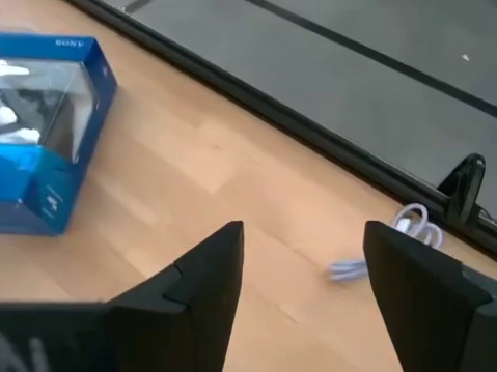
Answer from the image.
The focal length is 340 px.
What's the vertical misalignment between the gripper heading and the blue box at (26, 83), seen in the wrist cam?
Should be 3.7 centimetres up.
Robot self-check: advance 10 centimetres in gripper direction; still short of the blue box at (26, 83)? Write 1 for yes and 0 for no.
1
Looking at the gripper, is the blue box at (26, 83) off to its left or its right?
Should be left.
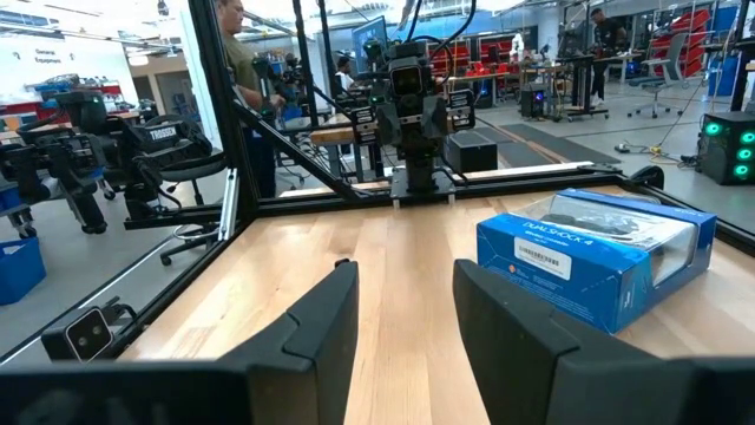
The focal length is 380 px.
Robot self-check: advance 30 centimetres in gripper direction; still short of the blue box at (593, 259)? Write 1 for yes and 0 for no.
0
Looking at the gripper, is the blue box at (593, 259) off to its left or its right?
Should be right.
